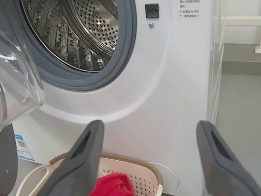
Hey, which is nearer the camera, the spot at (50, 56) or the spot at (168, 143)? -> spot at (168, 143)
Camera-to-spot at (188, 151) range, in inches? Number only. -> 19.2
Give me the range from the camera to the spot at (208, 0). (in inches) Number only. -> 13.2
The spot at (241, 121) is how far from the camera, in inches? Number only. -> 33.6
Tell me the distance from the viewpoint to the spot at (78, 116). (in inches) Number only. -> 23.1
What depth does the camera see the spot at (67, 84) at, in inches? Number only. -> 21.8
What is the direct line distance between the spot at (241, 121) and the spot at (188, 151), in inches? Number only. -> 18.4
